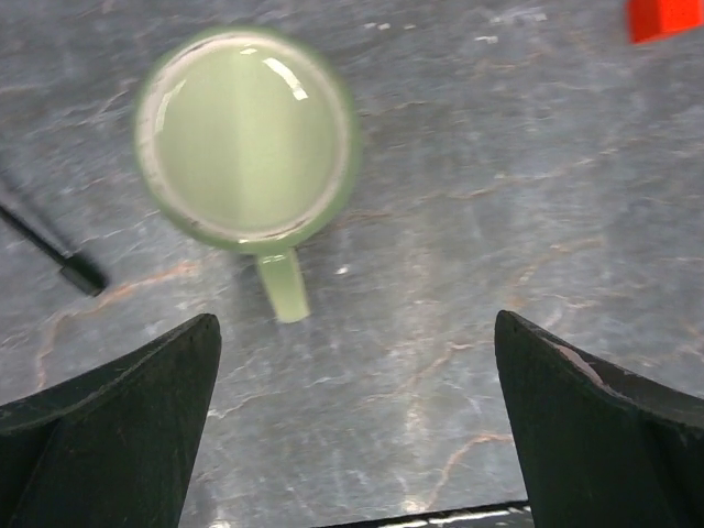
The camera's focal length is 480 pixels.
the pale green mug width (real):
3.0 inches
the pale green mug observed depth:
6.4 inches
